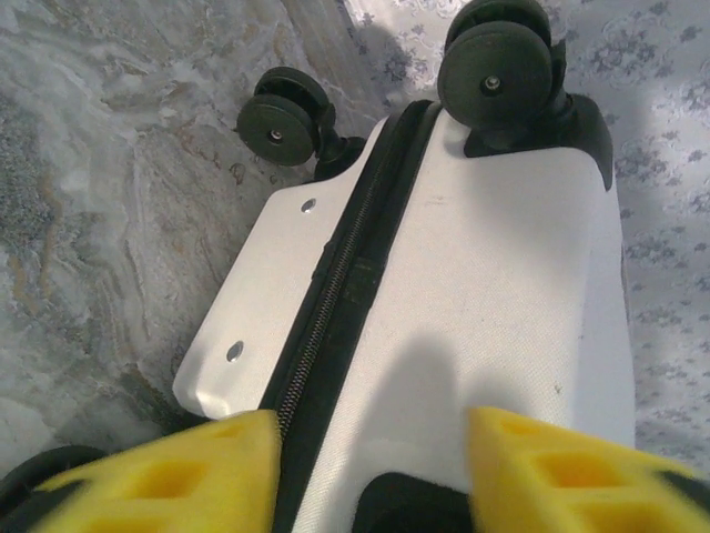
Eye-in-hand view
EE vertical move in image to aim at the black caster wheel at (x=50, y=463):
Down
required lateral move for the black caster wheel at (x=50, y=463):
Left
end effector approach offset of the black caster wheel at (x=50, y=463):
6.9 cm
